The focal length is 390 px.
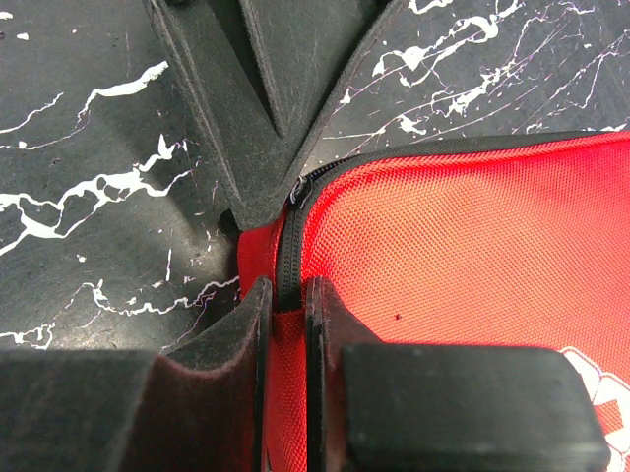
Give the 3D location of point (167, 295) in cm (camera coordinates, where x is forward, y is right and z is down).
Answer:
(20.5, -7.9, 3.0)

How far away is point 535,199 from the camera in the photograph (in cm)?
17.5

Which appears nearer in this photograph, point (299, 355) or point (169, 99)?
point (299, 355)

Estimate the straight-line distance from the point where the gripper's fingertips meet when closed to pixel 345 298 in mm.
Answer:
21

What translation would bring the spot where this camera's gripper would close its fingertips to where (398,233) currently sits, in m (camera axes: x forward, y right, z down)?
(0.006, 0.041, -0.019)

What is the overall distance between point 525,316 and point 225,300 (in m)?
0.15

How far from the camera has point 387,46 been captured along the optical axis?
258mm

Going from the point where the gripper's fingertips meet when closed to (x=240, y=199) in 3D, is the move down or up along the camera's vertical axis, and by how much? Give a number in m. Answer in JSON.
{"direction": "up", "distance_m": 0.030}

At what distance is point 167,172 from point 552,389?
8.17 inches

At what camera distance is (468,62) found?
282 mm

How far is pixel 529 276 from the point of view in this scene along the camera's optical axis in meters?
0.17

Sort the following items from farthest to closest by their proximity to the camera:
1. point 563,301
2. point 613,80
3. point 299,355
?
1. point 613,80
2. point 563,301
3. point 299,355

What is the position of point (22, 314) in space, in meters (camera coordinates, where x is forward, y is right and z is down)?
(0.183, -0.140, 0.036)

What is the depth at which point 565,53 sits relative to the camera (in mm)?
318

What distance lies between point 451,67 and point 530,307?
0.610ft

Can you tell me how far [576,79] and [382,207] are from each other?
28.4 cm

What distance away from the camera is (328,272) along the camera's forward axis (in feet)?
0.49

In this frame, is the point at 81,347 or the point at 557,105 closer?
the point at 81,347

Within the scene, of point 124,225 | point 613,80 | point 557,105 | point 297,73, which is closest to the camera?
point 297,73

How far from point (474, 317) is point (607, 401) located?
2.84 inches

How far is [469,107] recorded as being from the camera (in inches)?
11.03

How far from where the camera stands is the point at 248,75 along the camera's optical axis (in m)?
0.11

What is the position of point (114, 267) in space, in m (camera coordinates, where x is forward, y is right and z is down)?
(0.197, -0.103, 0.015)

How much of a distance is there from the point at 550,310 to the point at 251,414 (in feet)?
0.54

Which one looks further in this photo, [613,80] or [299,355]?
[613,80]

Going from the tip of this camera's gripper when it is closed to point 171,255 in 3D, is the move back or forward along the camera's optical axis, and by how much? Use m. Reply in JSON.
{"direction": "forward", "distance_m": 0.057}

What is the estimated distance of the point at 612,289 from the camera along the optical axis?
0.607ft
